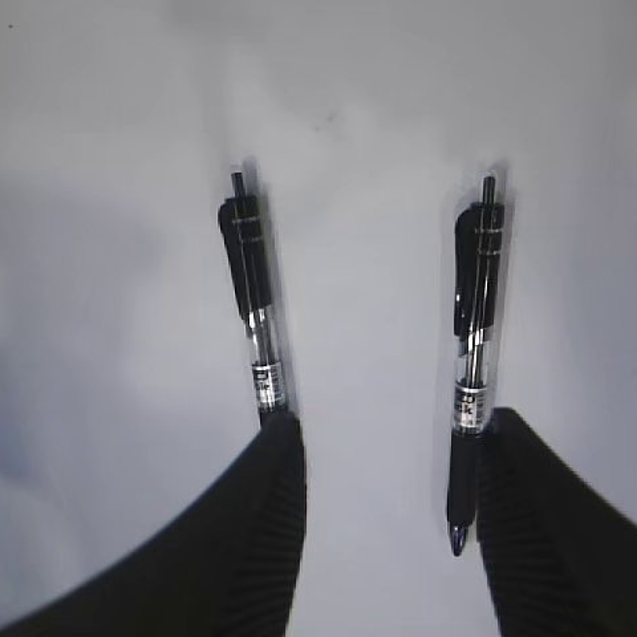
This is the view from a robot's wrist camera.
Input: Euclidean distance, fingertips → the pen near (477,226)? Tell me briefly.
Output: Right now, the pen near (477,226) is 11.0 centimeters from the gripper tips.
